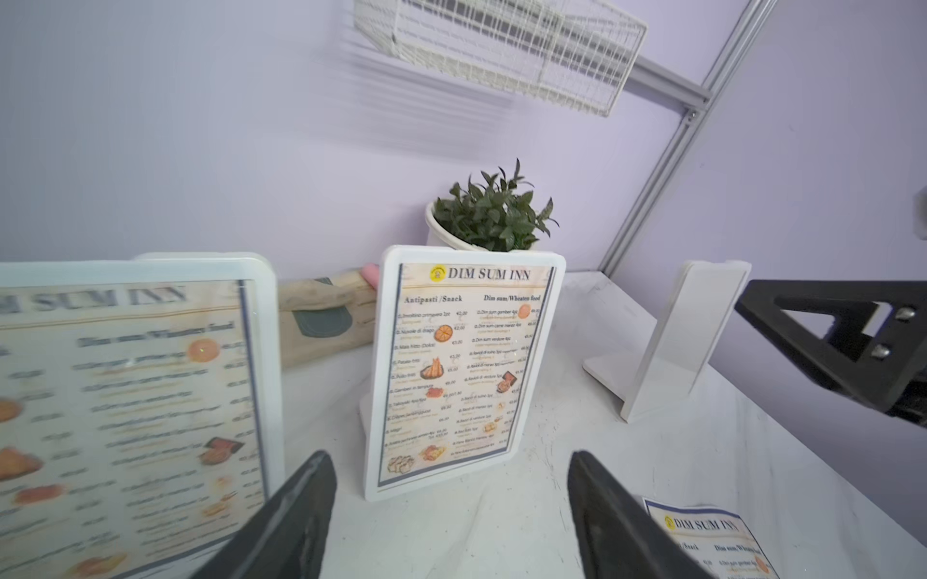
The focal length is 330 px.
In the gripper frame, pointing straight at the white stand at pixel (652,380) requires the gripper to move down.
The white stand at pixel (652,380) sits 43.0 cm from the gripper's fingertips.
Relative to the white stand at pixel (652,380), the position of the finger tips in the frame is lower.
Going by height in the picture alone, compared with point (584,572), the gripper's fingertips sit higher.
